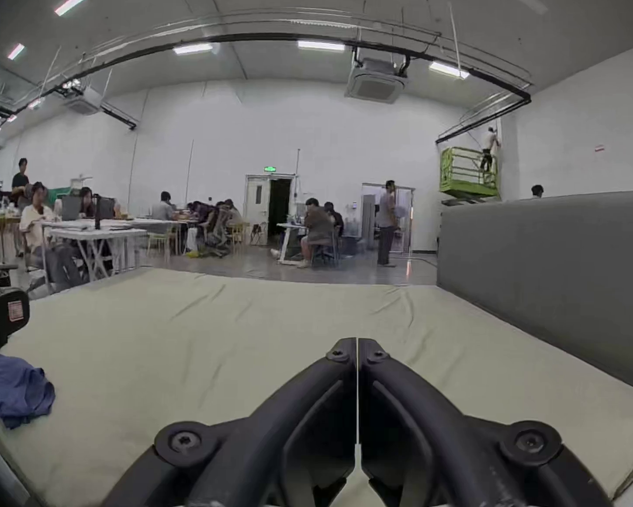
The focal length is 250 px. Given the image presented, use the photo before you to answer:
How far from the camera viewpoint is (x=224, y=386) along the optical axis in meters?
0.496

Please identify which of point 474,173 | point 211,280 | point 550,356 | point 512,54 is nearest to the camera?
point 550,356

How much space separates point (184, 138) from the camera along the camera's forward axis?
680.8cm

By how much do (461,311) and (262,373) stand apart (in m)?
0.874

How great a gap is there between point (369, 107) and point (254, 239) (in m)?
5.440

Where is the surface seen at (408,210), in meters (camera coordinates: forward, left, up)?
(7.257, -2.853, 1.320)

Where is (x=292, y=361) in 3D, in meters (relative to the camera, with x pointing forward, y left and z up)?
(0.633, 0.070, -0.290)

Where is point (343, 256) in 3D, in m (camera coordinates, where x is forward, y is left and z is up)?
(6.286, -0.684, -0.081)

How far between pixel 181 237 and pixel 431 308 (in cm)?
521.0

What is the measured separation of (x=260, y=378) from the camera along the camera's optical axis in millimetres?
548

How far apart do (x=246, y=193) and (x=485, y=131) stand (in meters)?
8.326

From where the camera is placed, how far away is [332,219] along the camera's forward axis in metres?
4.643

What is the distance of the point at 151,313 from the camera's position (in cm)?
80.8

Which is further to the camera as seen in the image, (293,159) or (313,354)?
(293,159)

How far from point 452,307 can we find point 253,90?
8.266m

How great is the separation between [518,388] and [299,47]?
7311 mm

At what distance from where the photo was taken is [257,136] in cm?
688.4

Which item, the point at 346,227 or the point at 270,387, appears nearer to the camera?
the point at 270,387

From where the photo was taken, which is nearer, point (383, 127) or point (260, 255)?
point (260, 255)

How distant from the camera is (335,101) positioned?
6765 mm

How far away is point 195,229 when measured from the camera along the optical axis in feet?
15.368

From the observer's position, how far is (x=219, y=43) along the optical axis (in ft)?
13.924

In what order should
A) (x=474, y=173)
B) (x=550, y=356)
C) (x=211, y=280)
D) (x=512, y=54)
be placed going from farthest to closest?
(x=474, y=173)
(x=512, y=54)
(x=211, y=280)
(x=550, y=356)
